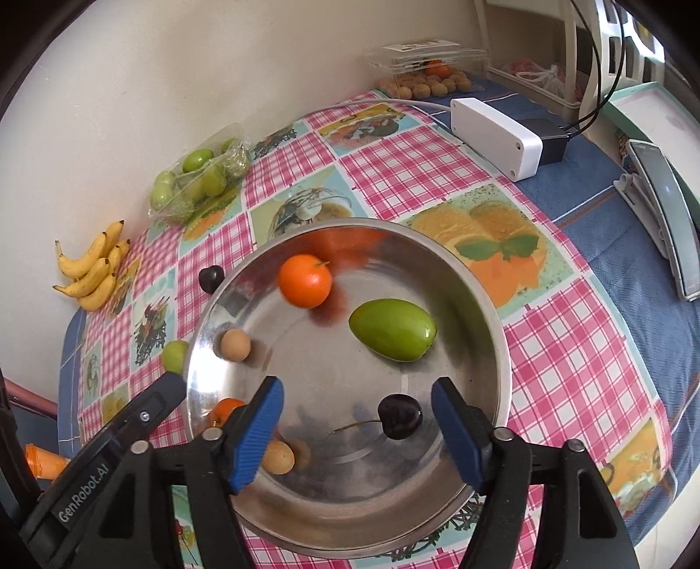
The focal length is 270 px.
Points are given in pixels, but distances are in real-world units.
Between the point at x=402, y=358 and the point at x=459, y=341, what's the distance? -> 0.039 m.
Is the point at x=402, y=358 less than 0.08 m from the camera? Return a boolean. -> False
Please verify whether the lens is less than 0.2 m from the point at x=270, y=221. Return a boolean. -> False
